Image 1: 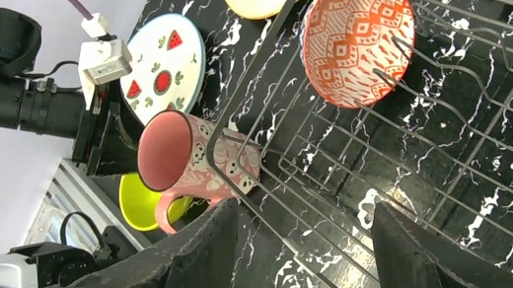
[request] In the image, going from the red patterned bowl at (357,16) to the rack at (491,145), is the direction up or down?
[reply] down
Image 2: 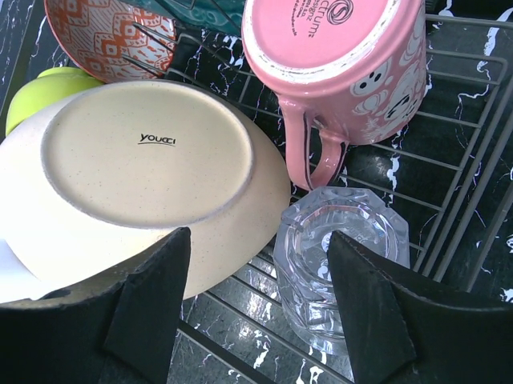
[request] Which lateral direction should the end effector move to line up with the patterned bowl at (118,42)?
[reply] left
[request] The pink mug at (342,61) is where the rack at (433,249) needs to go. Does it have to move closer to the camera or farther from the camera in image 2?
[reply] closer
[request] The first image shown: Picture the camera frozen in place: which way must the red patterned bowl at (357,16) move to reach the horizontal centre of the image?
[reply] left
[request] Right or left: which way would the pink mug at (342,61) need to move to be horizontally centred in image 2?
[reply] left
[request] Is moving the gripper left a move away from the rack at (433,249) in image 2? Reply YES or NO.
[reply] YES
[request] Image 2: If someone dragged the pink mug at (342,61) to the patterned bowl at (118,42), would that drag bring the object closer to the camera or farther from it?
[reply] farther
